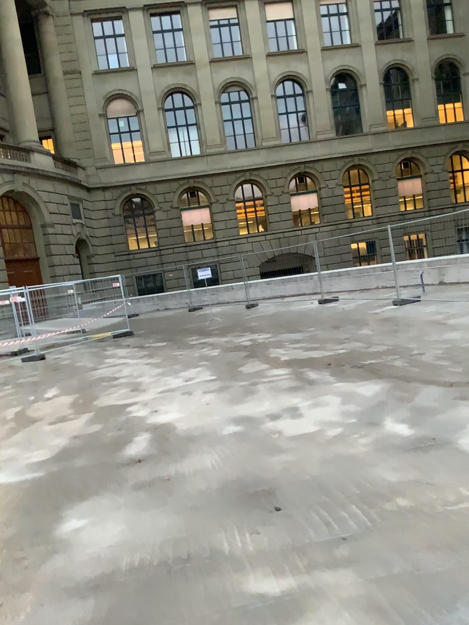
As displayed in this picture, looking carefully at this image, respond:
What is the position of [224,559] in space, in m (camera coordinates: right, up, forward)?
(-0.04, -1.28, 2.62)

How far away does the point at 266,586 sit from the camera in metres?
2.34

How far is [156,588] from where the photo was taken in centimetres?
245

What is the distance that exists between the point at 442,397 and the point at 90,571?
11.0 feet

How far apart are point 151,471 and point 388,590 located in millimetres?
2237

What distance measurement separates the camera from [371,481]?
10.7ft

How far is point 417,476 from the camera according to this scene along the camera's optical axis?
3230mm

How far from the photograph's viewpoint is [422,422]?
4148 mm

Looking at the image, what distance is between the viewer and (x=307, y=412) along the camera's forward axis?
16.0 ft

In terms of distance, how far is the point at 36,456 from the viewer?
4699 millimetres

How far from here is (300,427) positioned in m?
4.50

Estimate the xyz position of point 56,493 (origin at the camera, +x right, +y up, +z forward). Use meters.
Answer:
(-1.31, -1.39, 3.83)

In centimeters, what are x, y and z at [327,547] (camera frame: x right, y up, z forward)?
(47, -121, 259)

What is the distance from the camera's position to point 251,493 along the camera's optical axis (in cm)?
337
